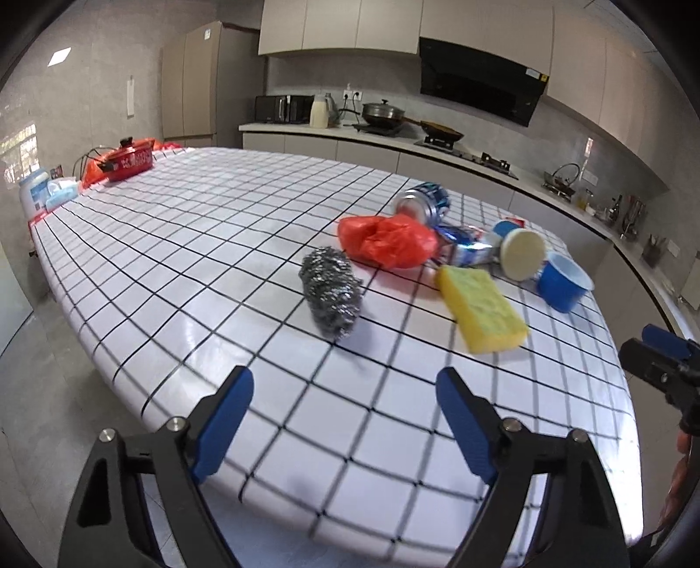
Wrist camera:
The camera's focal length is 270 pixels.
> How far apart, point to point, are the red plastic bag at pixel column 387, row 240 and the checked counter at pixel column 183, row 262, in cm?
Approximately 22 centimeters.
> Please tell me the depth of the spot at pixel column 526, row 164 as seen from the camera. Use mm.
1511 millimeters.
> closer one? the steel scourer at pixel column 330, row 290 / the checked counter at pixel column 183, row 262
The steel scourer, by the look of it.
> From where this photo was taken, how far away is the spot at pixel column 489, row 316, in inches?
8 inches, roughly.
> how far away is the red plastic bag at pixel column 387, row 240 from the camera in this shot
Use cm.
Maybe 25 centimeters.
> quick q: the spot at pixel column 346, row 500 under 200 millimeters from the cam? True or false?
True.
